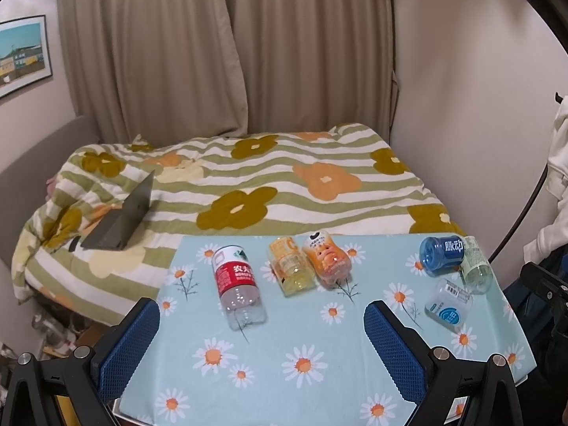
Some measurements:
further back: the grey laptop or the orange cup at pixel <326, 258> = grey laptop
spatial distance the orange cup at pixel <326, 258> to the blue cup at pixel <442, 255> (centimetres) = 23.4
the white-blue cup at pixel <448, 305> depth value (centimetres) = 29.2
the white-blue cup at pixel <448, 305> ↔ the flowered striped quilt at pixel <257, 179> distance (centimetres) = 84.3
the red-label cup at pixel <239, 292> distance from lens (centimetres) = 34.7
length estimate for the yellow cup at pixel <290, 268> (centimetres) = 10.2
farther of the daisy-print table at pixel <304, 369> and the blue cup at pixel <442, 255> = blue cup
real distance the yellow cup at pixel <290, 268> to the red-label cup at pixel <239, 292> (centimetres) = 8.9
